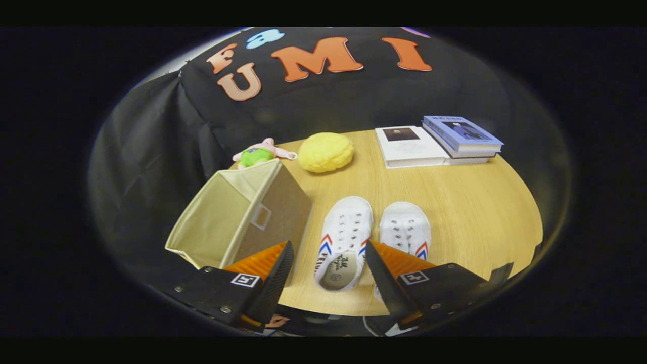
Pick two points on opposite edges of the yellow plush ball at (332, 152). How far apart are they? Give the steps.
True span ≈ 14.0 cm
Endpoints: (298, 152), (353, 152)
Span in the image = 353 − 298 = 55 px
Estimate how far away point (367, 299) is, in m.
0.185
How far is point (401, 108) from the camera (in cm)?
59.6
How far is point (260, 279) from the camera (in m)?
0.072
